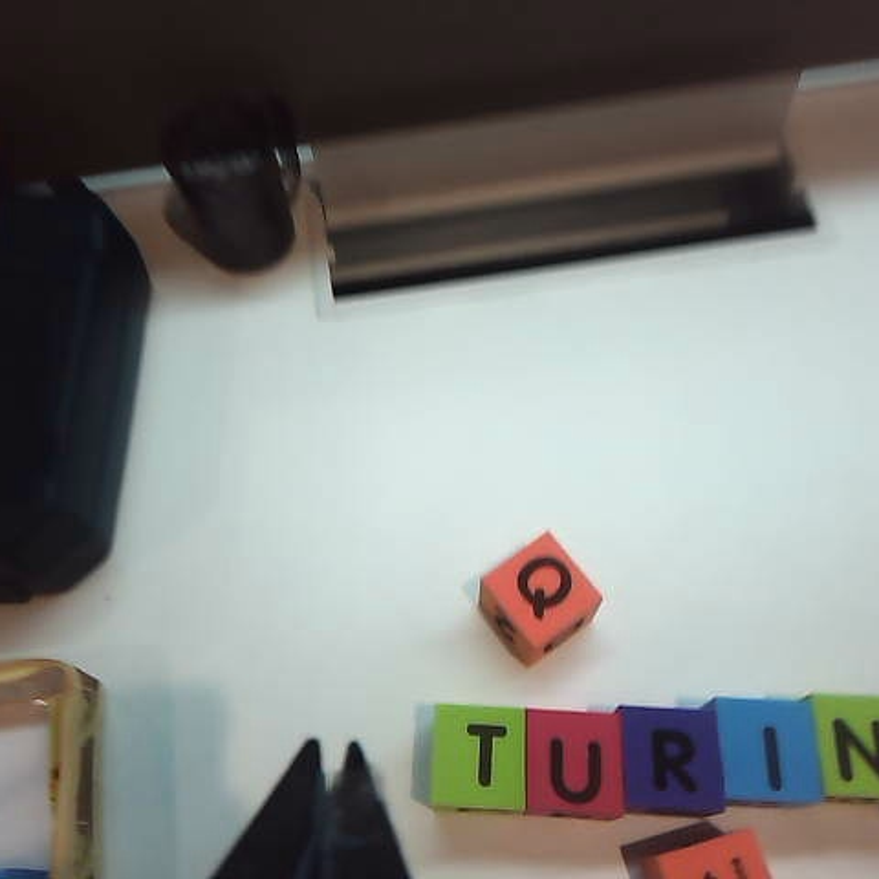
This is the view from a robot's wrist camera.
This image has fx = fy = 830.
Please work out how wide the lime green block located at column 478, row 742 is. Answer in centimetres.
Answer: 4.8 centimetres
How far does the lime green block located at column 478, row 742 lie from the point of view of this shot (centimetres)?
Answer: 44.6 centimetres
